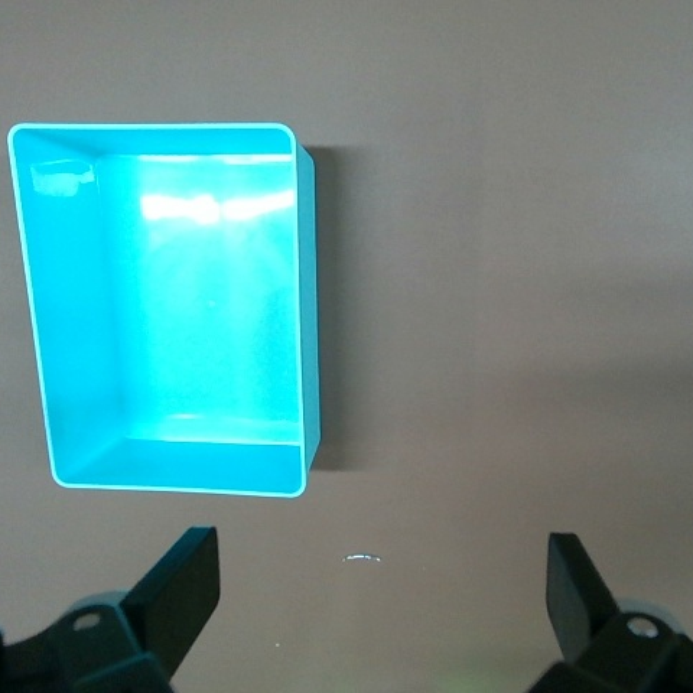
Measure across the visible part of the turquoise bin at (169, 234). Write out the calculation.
True span ≈ 24.7 cm
Edge pixels: (30, 313), (314, 306)
Span in the image = √((314 − 30)² + (313 − 306)²) = 284 px
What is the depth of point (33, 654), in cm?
10.3
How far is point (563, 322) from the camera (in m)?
0.562
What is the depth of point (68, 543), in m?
0.643
